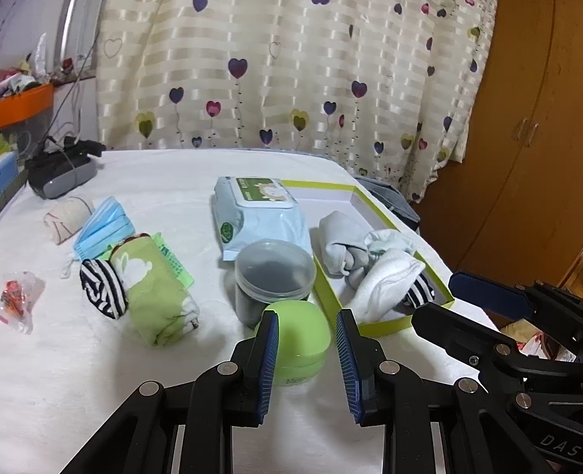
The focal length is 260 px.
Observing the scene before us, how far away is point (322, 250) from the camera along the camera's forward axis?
0.981ft

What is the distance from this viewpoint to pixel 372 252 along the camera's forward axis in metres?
0.298

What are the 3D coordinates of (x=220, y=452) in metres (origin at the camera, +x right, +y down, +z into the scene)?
(-0.018, 0.050, 0.045)

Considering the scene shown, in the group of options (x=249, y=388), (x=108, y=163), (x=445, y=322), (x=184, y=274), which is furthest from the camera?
(x=108, y=163)

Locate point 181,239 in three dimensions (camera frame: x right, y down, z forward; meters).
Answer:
(-0.139, 0.002, 0.311)

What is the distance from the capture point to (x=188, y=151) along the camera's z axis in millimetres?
538

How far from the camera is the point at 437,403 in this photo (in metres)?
0.058

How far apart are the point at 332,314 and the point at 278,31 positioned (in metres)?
0.707

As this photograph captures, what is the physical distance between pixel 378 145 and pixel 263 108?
0.480m

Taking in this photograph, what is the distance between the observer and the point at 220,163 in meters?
0.518

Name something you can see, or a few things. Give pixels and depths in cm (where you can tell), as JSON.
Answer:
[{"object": "small clear lidded tub", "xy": [275, 278]}, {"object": "green folded cloth", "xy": [153, 290], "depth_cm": 20.1}, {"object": "round lime-green plastic jar", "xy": [302, 344], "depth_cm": 16.5}]

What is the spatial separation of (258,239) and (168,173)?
0.297 m

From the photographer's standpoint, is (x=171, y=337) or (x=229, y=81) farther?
(x=229, y=81)

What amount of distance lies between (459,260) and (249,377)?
45.36 inches

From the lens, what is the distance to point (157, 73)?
0.521 m

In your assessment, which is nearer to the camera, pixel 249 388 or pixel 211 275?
pixel 249 388

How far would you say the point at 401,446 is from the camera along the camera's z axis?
4.3cm

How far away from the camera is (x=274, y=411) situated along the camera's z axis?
6.71 inches
